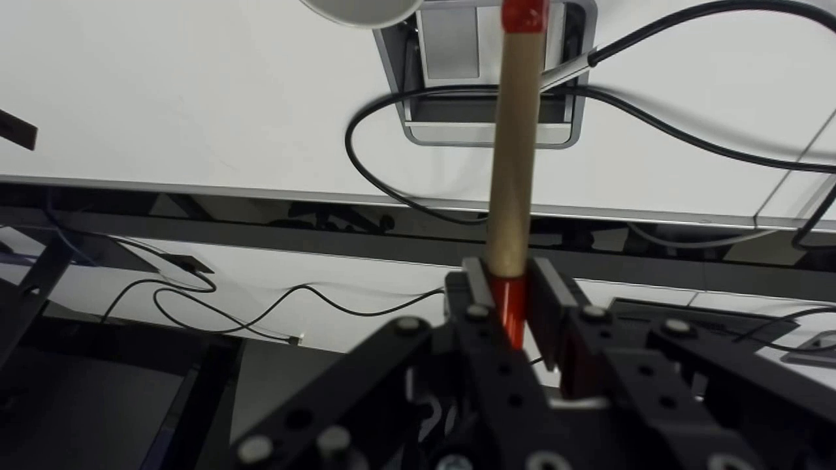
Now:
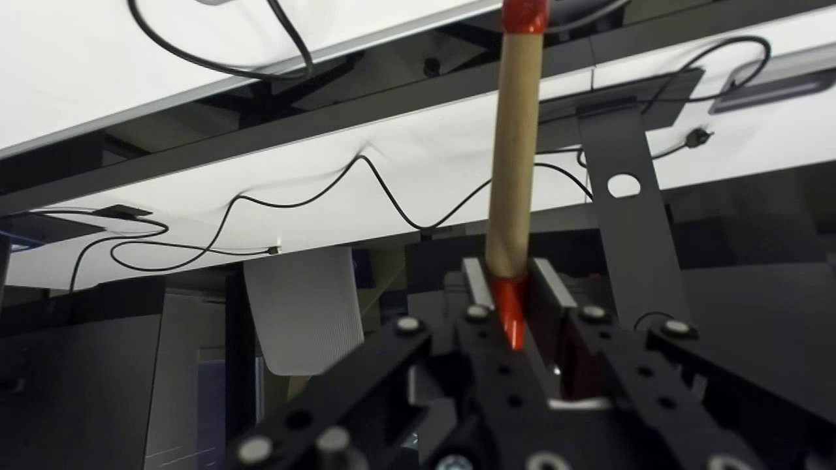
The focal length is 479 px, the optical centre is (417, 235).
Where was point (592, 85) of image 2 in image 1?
[689, 303]
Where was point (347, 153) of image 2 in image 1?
[430, 284]
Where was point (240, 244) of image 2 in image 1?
[271, 327]
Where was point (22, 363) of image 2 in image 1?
[20, 380]
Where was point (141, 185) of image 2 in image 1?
[228, 248]
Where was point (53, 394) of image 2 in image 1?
[36, 426]
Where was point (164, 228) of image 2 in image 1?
[211, 288]
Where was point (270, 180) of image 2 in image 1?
[339, 281]
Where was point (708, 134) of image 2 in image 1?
hidden
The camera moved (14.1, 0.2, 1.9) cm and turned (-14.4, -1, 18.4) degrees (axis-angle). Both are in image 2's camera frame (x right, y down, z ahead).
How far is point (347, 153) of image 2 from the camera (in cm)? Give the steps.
In image 1: (430, 284)
Lens distortion: small
With the camera's turn undone = (430, 284) rotated by (14.4, 1, -18.4) degrees = (434, 157)
Disparity in x = 434 − 347 = 87 px
Pixels from centre = 434 − 417 = 17 px
Depth = (focal length × move right − pixels from centre × move ahead) ÷ disparity = (479 × 14.1 − 17 × 1.9) ÷ 87 = (6753.9 − 32.3) ÷ 87 = 6721.6 ÷ 87 = 77.3 cm
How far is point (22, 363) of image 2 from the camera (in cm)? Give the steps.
In image 1: (20, 380)
Lens distortion: small
With the camera's turn undone = (20, 380) rotated by (14.4, 1, -18.4) degrees = (103, 362)
Disparity in x = 103 − 22 = 81 px
Pixels from centre = 103 − 417 = -314 px
Depth = (focal length × move right − pixels from centre × move ahead) ÷ disparity = (479 × 14.1 − (-314) × 1.9) ÷ 81 = (6753.9 − (-596.6)) ÷ 81 = 7350.5 ÷ 81 = 90.7 cm
